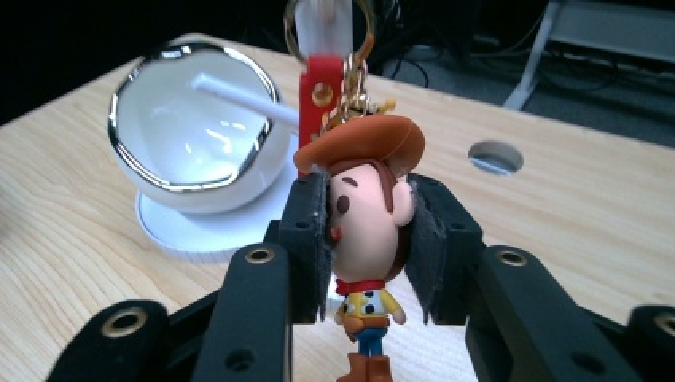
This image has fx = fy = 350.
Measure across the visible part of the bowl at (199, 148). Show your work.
True size ≈ 12.6 cm
Opposite edges: (175, 44), (220, 212)
Size in the image = √((220 − 175)² + (212 − 44)²) = 174 px
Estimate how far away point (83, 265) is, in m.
0.282
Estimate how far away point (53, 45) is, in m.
0.831
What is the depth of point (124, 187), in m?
0.344
